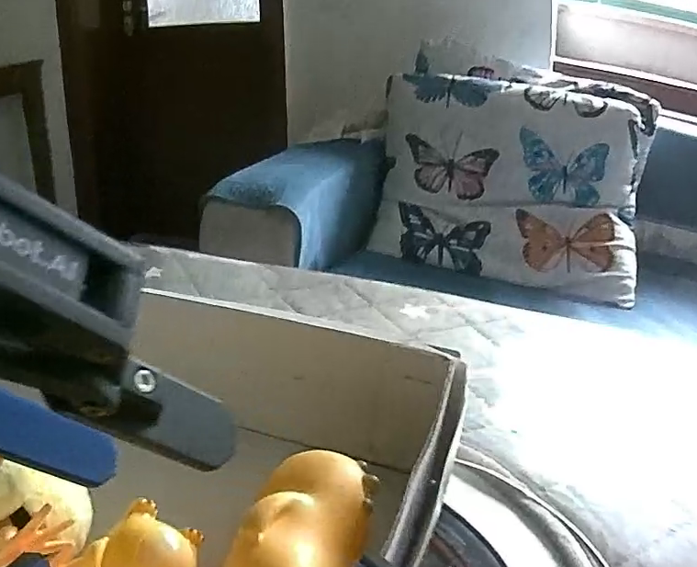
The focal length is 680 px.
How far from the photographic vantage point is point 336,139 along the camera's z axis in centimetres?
165.4

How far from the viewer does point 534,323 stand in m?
0.500

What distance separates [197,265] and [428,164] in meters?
1.063

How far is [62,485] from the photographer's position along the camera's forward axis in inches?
9.19

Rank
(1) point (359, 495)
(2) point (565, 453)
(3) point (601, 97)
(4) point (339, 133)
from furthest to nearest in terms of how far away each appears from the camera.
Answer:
(4) point (339, 133) → (3) point (601, 97) → (2) point (565, 453) → (1) point (359, 495)

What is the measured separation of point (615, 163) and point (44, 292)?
1519 mm

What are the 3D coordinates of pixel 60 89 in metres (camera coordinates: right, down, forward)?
(-0.979, -0.722, 2.211)

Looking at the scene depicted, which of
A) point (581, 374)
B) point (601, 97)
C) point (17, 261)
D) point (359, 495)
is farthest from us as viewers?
point (601, 97)

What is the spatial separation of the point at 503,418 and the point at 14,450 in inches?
11.10

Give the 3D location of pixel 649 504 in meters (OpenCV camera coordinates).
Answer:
(0.160, 0.104, 0.315)

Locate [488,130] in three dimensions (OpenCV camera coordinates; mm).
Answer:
(323, -347, 1506)

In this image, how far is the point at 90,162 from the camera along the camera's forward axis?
7.651 feet

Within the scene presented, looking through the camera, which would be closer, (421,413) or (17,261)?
(17,261)

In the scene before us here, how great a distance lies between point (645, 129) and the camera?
4.809 feet

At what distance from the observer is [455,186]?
5.009ft

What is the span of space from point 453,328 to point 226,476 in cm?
22.6

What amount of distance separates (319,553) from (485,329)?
29.3 centimetres

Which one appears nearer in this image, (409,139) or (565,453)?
(565,453)

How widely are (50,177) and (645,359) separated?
2.350m

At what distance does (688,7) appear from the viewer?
212.7 cm

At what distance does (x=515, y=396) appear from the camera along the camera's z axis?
15.91 inches

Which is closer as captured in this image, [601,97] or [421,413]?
[421,413]

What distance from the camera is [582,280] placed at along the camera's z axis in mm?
1402
